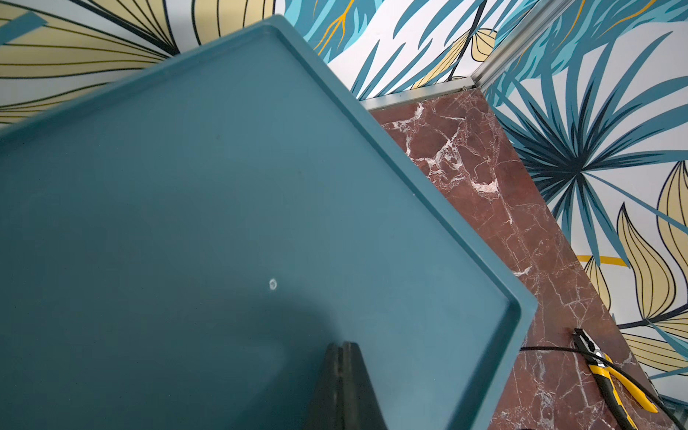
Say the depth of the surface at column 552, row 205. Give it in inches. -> 22.1 in.
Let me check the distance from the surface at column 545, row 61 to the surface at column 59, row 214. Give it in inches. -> 27.7 in.
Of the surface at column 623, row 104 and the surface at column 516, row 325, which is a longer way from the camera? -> The surface at column 623, row 104.
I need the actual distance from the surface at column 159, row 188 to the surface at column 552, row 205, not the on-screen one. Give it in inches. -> 28.0 in.
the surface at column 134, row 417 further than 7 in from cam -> No.
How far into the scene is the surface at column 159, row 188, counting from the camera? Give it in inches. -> 3.8 in.
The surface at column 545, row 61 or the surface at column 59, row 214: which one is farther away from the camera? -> The surface at column 545, row 61.
